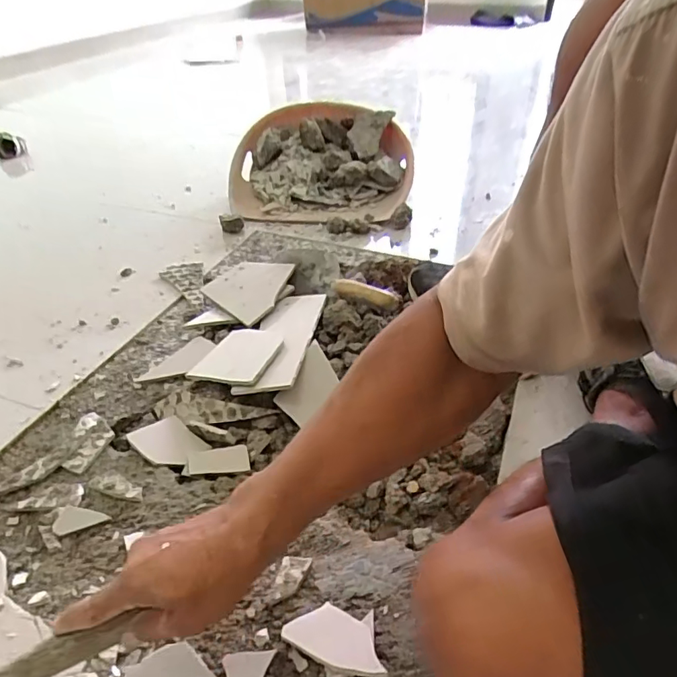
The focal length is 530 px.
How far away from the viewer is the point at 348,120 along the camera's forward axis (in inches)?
52.83

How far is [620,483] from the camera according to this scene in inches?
17.68

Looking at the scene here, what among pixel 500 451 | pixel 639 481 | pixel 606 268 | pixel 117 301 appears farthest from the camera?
pixel 117 301

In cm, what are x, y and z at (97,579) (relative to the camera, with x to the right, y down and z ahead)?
(-25.0, 25.0, 54.6)

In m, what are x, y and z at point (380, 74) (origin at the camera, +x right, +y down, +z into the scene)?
(0.212, -1.334, 2.666)

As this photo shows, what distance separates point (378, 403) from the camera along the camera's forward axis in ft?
1.293

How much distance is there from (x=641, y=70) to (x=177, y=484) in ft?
2.001

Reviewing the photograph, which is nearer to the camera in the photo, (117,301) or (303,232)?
(117,301)

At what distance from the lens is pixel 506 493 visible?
0.482m

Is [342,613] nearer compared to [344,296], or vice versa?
[342,613]

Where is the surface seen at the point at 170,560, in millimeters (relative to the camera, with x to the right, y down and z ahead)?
(-124, 164, 389)

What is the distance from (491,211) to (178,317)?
78.5 cm

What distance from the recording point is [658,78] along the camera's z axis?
203 mm

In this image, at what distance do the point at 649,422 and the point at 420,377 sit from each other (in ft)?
1.303

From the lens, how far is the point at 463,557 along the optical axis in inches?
16.38

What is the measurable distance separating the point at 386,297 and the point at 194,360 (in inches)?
12.04

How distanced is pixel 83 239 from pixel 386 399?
0.939 metres

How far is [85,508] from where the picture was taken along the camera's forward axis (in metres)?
0.617

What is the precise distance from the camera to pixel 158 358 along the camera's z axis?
82.6 centimetres

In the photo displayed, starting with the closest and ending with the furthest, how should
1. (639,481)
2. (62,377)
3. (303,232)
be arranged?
(639,481), (62,377), (303,232)

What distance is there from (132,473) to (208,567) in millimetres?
313

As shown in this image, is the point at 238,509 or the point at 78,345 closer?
the point at 238,509

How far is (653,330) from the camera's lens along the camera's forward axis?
258 mm
